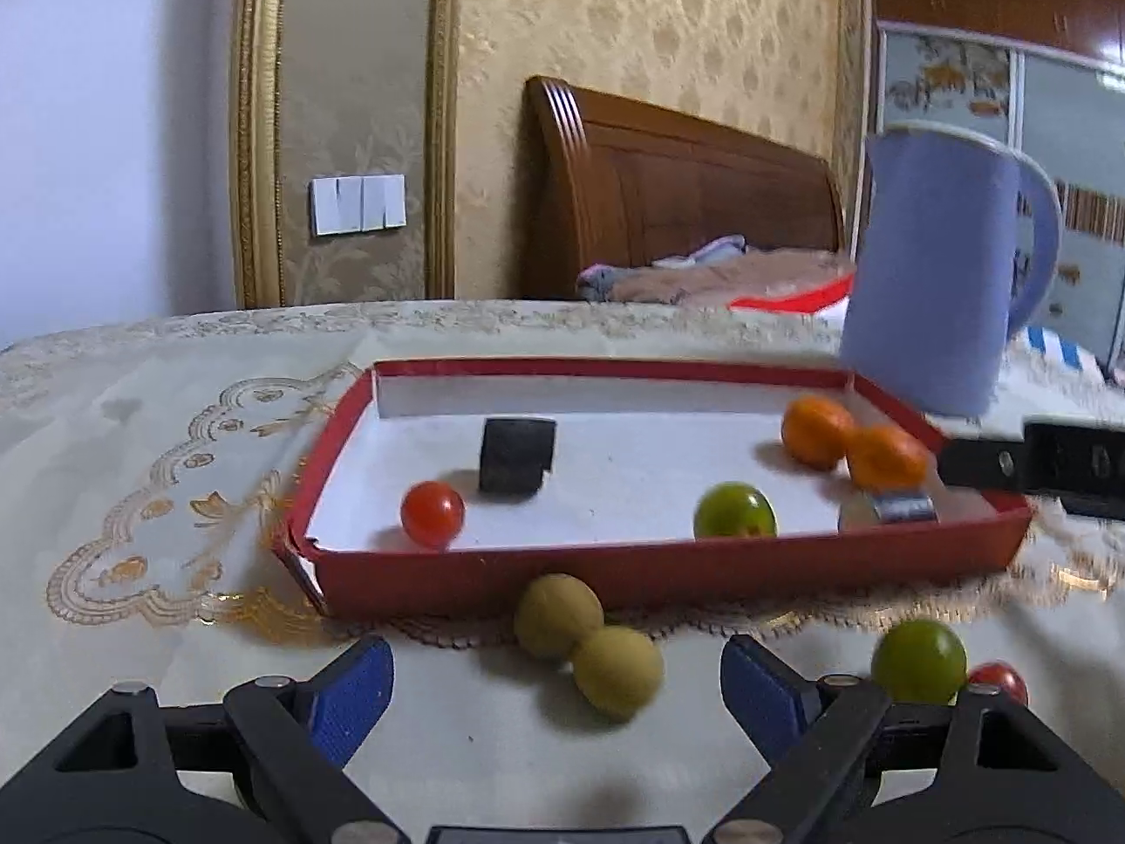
<question>Which direction should the green fruit seen at x=920, y=658 be nudged, left or right, to bring it sideways toward the tan fruit seen at x=556, y=611 in the picture?</question>
<answer>Left.</answer>
<question>From the camera's view, to catch the green fruit seen at x=920, y=658 before it topples sideways into the tan fruit seen at x=556, y=611, put the support on its right or left side?</question>
<answer>Left.</answer>
